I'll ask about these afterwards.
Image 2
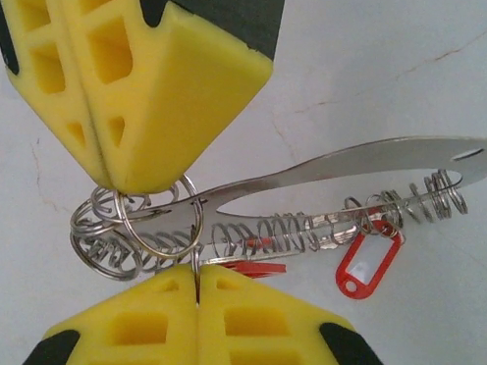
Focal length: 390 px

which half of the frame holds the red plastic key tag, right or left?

Right

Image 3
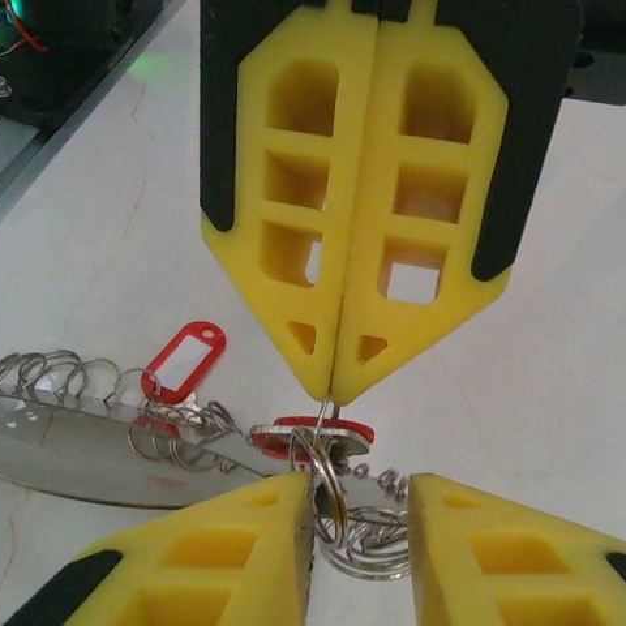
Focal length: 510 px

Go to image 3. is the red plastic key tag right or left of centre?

Left

